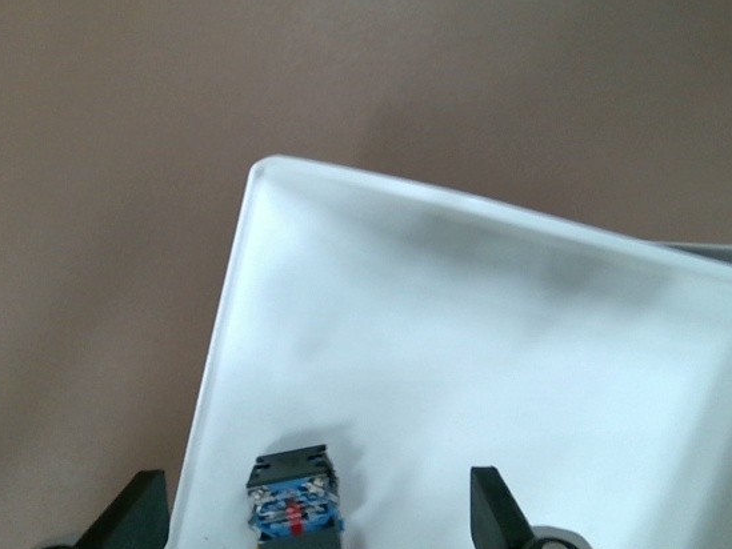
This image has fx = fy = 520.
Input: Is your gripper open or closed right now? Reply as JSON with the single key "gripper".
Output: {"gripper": "open"}
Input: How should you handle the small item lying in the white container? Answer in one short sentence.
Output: Grip it gently by its sides and lift it straight up so it doesn't hit the container's walls.
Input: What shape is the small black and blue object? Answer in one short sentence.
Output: It looks roughly like a small rectangular block.
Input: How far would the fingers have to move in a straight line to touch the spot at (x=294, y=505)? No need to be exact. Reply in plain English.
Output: From the fingertips, the distance to the spot at (x=294, y=505) comes to 0.07 m.
